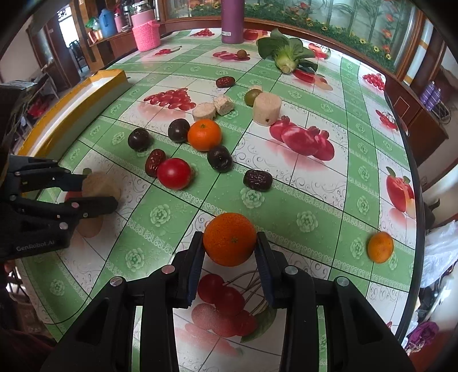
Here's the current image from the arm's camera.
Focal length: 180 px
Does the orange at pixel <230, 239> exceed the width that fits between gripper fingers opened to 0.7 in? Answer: Yes
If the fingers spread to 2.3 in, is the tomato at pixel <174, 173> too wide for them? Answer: No
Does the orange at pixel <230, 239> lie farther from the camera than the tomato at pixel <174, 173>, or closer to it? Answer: Closer
